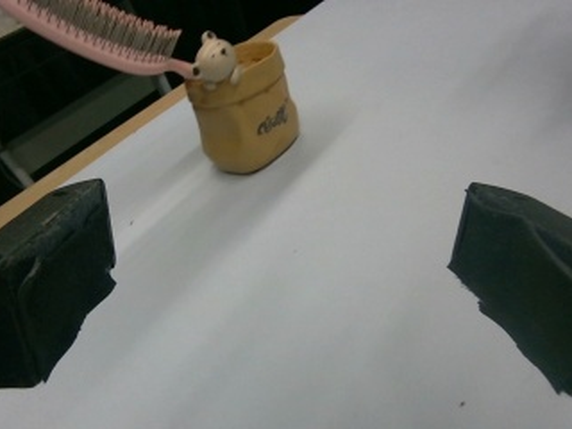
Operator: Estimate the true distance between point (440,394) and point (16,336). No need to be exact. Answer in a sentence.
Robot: The distance is about 15 cm.
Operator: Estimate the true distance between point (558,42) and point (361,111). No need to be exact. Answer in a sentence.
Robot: The distance is about 18 cm.
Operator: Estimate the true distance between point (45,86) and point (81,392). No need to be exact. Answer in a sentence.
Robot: The distance is about 167 cm.
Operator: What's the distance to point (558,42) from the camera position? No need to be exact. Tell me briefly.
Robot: Depth: 35 cm.
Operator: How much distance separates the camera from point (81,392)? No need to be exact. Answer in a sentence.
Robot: It's 20 cm away.
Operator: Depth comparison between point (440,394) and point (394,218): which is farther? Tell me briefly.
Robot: Farther: point (394,218)
